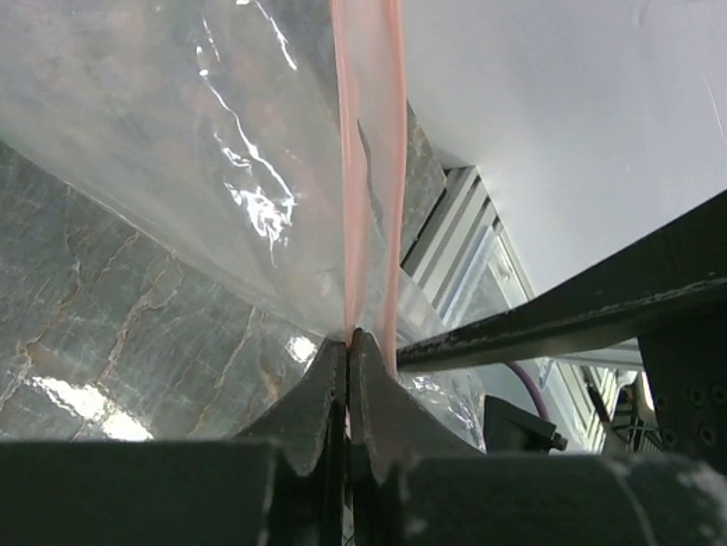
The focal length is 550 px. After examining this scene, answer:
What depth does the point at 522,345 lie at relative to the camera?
136 millimetres

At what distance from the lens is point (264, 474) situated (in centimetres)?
3.5

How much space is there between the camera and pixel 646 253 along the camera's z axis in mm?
119

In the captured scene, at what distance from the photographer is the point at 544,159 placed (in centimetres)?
54.5

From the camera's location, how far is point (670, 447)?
0.15 metres

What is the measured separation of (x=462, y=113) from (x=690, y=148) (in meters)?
0.20

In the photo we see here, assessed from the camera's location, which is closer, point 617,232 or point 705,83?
point 705,83

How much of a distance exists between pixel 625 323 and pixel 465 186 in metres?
0.47

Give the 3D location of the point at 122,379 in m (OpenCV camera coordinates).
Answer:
(-0.132, 0.058, 0.295)

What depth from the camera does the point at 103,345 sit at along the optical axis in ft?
0.94

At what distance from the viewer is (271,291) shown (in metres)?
0.36

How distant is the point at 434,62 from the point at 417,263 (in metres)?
0.19

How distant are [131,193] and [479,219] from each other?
390 mm

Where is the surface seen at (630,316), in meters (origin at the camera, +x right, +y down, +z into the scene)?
(0.058, 0.009, 0.120)

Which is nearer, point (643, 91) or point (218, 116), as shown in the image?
point (218, 116)

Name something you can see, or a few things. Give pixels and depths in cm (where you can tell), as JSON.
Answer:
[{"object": "zip-top bag", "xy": [180, 111], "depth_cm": 31.2}, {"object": "zipper", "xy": [369, 151]}]

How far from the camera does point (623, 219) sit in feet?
1.83

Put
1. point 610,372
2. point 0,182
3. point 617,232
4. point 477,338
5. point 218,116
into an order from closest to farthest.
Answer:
point 477,338 → point 0,182 → point 218,116 → point 617,232 → point 610,372
